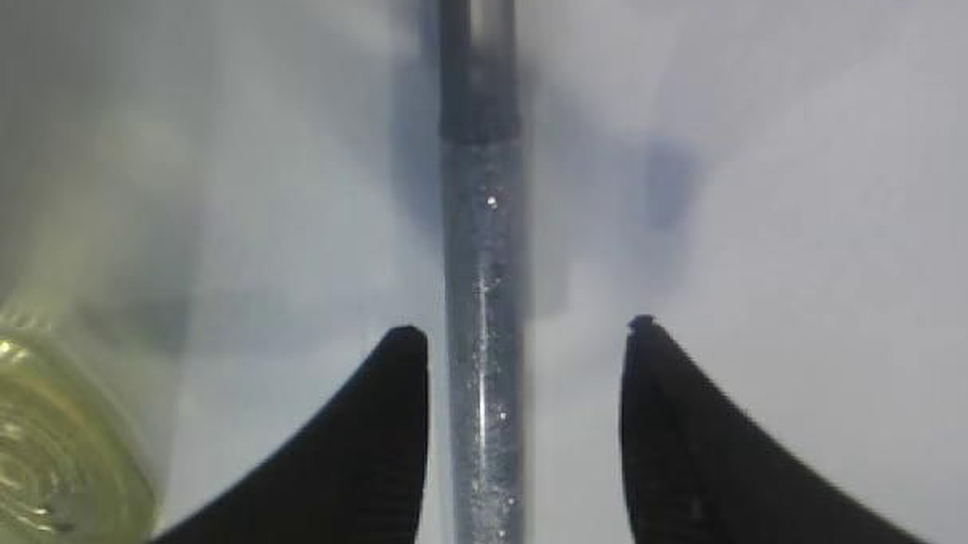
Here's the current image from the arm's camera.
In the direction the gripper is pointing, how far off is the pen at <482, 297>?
around 0.017 meters

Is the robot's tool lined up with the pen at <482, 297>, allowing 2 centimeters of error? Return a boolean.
true

